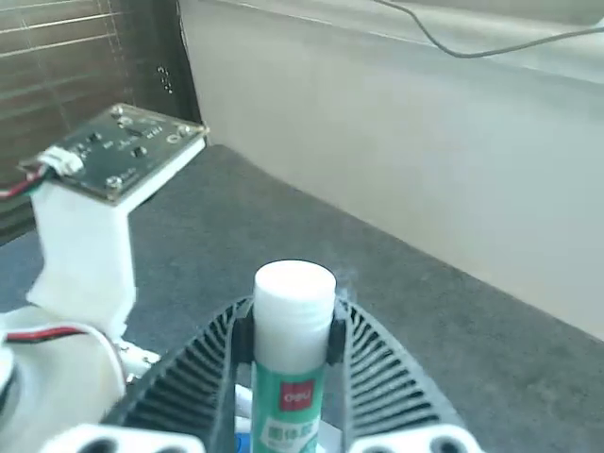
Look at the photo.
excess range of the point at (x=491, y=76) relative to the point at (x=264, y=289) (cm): 24.7
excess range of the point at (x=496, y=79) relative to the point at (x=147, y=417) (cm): 27.7
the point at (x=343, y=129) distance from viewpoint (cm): 50.6
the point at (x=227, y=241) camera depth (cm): 54.2
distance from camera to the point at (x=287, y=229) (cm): 55.6
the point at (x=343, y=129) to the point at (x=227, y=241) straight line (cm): 20.1
